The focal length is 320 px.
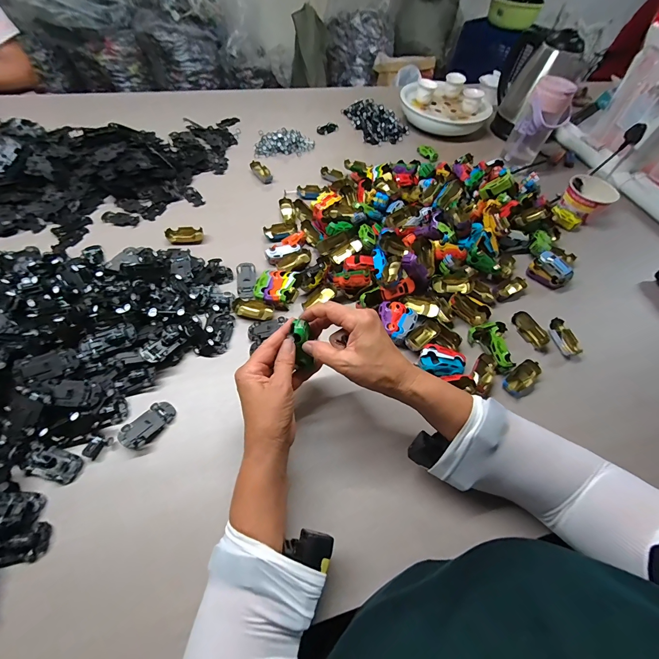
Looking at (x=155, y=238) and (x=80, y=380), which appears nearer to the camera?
(x=80, y=380)

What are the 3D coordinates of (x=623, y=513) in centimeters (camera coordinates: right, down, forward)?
(26.3, 16.5, 28.4)

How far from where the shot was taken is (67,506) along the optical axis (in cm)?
34.6

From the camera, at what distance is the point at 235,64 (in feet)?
5.856

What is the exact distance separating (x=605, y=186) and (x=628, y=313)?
0.279 metres

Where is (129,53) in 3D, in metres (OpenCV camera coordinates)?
(-1.070, -1.478, 1.703)

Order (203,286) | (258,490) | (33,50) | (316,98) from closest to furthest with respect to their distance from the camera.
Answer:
(258,490) < (203,286) < (316,98) < (33,50)

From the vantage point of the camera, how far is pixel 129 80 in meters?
1.770

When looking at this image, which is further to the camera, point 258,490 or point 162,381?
point 162,381

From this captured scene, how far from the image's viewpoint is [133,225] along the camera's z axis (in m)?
0.588

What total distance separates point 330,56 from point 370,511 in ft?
8.268

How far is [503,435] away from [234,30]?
2382 mm

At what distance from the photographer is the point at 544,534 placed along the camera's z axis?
1.138 ft

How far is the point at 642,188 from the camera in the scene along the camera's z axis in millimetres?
699

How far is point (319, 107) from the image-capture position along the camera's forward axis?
35.36 inches

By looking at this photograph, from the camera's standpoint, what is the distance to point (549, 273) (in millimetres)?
570

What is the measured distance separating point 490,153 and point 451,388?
746mm

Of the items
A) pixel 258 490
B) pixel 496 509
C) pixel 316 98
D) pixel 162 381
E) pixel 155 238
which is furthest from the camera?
pixel 316 98

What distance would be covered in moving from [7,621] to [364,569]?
335 mm

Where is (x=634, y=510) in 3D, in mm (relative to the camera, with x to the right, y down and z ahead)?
(271, 161, 283)

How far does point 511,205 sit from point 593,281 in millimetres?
209

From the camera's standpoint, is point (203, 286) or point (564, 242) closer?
point (203, 286)

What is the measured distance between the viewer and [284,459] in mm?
326
